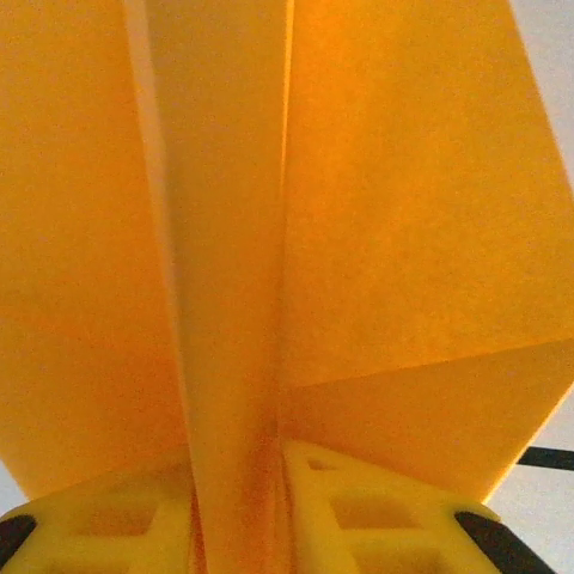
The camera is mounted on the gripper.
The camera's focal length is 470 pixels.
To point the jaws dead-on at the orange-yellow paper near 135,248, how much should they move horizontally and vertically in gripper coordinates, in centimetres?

The gripper should go 2.1 cm left and 3.7 cm up.

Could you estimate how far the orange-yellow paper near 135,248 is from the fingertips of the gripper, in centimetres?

Estimated at 4.8 cm.

